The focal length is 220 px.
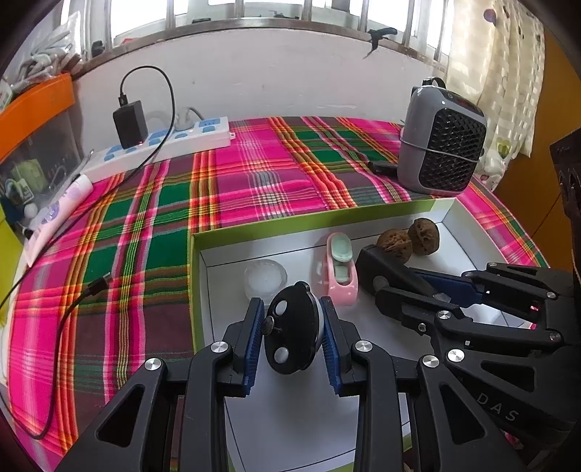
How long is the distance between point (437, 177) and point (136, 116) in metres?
0.399

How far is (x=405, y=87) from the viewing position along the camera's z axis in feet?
1.480

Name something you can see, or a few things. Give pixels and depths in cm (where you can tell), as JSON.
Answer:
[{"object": "grey fan heater", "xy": [441, 141], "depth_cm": 18.1}, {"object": "clear round dish", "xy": [264, 277]}, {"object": "white power strip", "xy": [193, 141], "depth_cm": 26.9}, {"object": "green-rimmed white box", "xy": [254, 226], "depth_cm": 13.9}]

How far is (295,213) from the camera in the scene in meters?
0.199

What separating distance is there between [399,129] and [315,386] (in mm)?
510

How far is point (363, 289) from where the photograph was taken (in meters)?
0.147

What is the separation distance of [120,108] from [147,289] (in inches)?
10.76

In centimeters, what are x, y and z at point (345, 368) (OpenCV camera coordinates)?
(2.0, 4.7, 6.8)

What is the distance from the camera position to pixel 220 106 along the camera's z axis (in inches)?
15.69

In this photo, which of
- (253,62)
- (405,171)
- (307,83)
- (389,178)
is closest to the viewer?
(405,171)

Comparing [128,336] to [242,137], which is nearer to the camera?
[128,336]

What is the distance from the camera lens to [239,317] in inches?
5.11

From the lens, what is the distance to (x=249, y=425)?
85 millimetres

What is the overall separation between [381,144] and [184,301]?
367 mm

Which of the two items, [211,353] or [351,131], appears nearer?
[211,353]

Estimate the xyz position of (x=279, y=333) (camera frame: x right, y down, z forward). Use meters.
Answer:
(-0.005, 0.048, 0.104)

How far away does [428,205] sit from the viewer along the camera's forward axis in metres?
0.175

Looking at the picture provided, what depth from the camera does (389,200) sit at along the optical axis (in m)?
0.225
